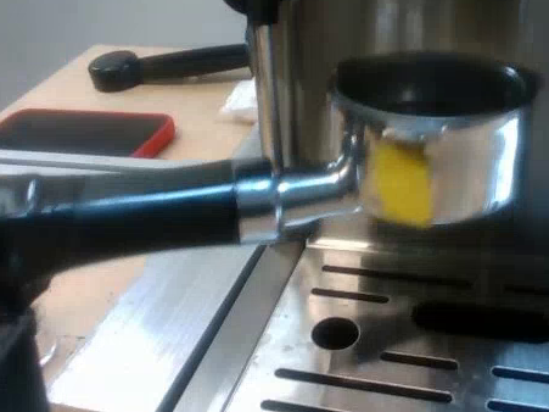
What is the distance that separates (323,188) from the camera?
0.217m

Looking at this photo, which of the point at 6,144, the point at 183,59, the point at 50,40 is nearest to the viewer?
the point at 6,144

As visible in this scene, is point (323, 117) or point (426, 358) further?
point (323, 117)

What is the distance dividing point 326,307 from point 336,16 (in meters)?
0.118

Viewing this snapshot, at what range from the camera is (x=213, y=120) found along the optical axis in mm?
601

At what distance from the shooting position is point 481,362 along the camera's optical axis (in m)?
0.271

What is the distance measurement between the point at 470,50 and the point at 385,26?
34 mm

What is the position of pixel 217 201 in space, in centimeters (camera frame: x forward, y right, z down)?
(21.3, -1.6, -0.1)

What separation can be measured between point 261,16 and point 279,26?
1.2 cm

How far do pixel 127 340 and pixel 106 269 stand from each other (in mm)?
138

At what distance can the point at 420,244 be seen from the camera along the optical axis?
33.1 centimetres

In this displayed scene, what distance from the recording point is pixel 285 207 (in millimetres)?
216

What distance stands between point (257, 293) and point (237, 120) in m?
0.279

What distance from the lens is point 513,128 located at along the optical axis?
200mm

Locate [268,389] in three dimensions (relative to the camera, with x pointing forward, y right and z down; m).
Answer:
(0.275, -0.002, 0.068)

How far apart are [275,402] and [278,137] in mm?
110

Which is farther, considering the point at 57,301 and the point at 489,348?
the point at 57,301

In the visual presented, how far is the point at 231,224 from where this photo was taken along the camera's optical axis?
214mm

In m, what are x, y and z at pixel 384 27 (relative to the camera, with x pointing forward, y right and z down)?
(0.286, 0.042, -0.069)

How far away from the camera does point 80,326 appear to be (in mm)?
410

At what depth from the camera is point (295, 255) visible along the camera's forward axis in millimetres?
346

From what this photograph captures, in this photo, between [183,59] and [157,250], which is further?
[183,59]

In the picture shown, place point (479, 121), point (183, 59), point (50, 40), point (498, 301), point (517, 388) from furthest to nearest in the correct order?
point (50, 40) → point (183, 59) → point (498, 301) → point (517, 388) → point (479, 121)
